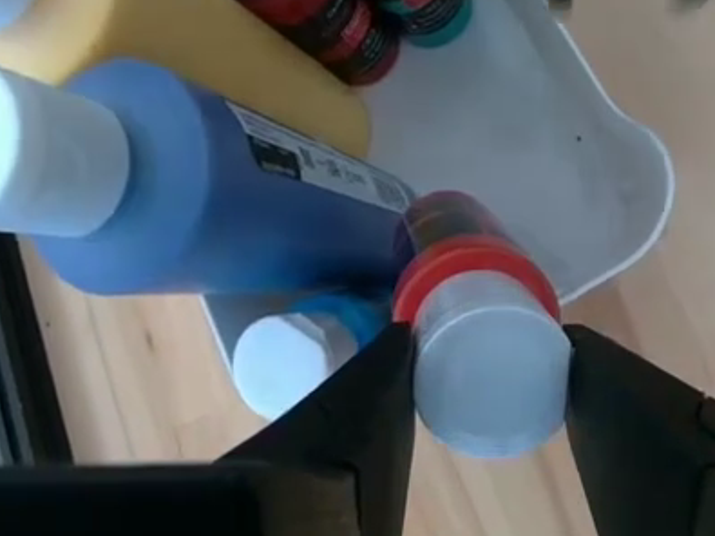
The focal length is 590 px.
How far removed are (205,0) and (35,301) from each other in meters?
0.232

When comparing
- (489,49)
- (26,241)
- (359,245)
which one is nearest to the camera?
(359,245)

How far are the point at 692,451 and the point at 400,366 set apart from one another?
41 millimetres

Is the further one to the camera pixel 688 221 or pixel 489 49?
pixel 489 49

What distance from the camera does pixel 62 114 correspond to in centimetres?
10.9

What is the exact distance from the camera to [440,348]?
9.1cm

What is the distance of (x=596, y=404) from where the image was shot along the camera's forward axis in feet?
0.267

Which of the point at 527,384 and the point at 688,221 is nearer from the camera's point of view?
the point at 527,384

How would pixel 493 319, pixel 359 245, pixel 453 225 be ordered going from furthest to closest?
pixel 359 245, pixel 453 225, pixel 493 319

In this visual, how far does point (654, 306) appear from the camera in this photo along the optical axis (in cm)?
20.6

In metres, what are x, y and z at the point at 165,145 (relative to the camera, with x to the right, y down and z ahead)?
(-0.037, -0.024, 0.120)

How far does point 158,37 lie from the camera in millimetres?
143

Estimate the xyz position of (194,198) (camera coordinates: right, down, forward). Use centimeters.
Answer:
(-3.2, -1.4, 12.2)

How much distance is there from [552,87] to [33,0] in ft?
0.565

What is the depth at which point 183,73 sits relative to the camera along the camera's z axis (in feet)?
0.505

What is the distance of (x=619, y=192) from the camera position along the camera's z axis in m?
0.212

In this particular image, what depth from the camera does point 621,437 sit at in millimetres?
73

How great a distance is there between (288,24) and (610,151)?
126mm

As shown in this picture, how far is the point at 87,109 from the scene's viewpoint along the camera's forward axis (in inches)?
4.52

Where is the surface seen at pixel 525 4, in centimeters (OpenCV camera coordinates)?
(6.5, -10.1, 21.5)

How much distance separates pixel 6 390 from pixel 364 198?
23.3 centimetres

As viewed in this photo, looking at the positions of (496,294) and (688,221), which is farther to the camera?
(688,221)

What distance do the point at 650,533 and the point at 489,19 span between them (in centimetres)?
21.6
